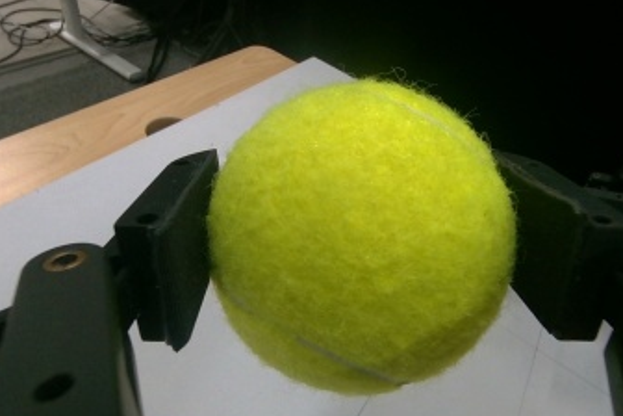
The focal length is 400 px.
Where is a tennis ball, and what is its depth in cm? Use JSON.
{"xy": [360, 220], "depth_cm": 7.6}
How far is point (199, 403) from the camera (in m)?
0.238
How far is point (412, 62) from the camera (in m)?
1.172
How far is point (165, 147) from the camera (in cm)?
38.9
